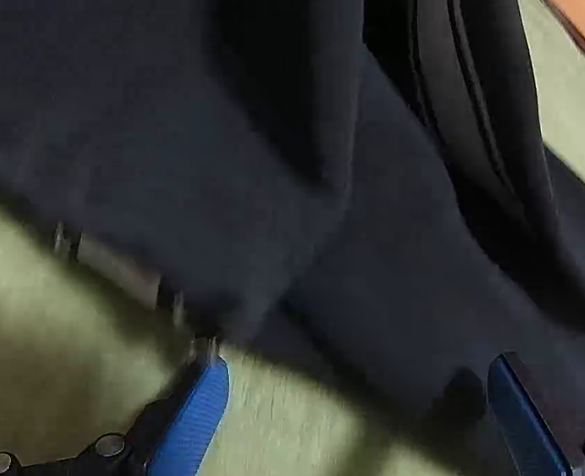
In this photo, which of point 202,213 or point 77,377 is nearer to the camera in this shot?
point 77,377

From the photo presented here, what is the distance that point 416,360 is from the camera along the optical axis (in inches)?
5.08

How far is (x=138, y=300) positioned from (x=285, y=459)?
0.059 metres

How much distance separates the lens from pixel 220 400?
0.102m

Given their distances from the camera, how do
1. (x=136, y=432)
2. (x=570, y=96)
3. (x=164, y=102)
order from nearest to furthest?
(x=136, y=432) → (x=164, y=102) → (x=570, y=96)

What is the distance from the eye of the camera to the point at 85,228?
4.05 inches

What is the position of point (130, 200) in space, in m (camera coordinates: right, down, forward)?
(-0.044, -0.010, 0.109)

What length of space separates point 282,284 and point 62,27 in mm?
126

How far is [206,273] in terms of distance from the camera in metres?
0.109

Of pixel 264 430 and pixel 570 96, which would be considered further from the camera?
pixel 570 96

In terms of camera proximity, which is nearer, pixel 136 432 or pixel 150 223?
pixel 136 432

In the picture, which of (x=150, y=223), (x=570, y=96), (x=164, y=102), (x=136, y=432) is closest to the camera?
(x=136, y=432)

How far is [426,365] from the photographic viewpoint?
12.9 cm

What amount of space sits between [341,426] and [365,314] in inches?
1.41

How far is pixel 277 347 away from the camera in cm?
12.2

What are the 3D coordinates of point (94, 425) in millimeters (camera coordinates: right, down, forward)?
(-50, 45, 89)

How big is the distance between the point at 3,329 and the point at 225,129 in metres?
0.088

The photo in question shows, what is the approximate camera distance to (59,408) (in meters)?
0.087

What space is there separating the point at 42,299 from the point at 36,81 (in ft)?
0.233

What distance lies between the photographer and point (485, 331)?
14.1cm

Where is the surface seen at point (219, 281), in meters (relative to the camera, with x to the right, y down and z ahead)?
(-0.019, 0.011, 0.109)

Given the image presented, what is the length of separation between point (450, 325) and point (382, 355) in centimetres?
3.0

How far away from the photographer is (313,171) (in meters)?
0.131
